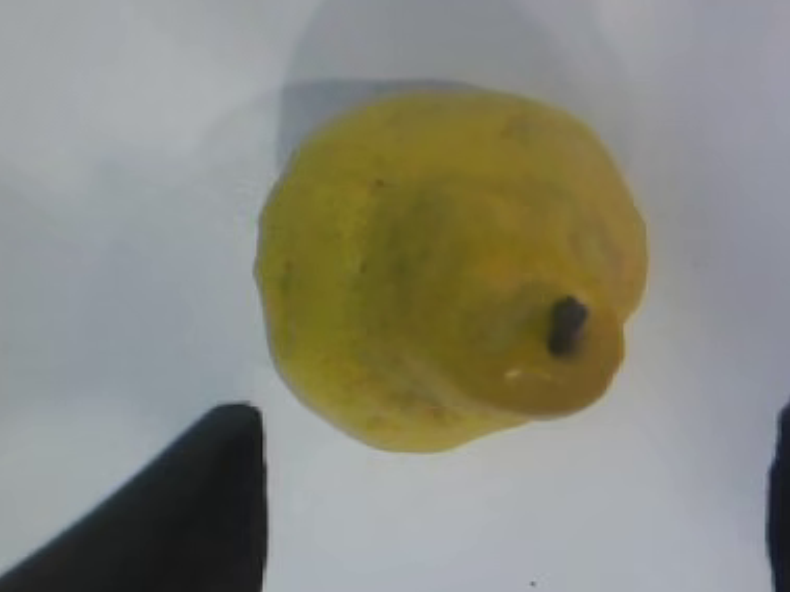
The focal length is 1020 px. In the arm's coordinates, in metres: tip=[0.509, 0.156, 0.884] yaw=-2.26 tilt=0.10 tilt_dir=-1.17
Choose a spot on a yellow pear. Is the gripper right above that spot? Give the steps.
Yellow pear: at (451, 269)
Going straight down, the gripper lands at: (510, 381)
Gap right in the picture ≈ -0.009 m
Gap up in the picture ≈ 0.014 m
Picture right, in the arm's axes = (cos(yaw), sin(yaw)) = (cos(-2.26), sin(-2.26)) = (-0.636, -0.772)
Picture up, in the arm's axes = (-sin(yaw), cos(yaw)) = (0.772, -0.636)
Move = gap right * picture right + gap up * picture up = -0.009 * (-0.636, -0.772) + 0.014 * (0.772, -0.636) = (0.017, -0.002) m
New position = tip + move = (0.509, 0.156) + (0.017, -0.002) = (0.526, 0.154) m
Distance to move = sqrt(0.017^2 + (-0.002)^2) = 0.017 m
Lined up (within 0.02 m)? 0.017 < 0.02, so yes
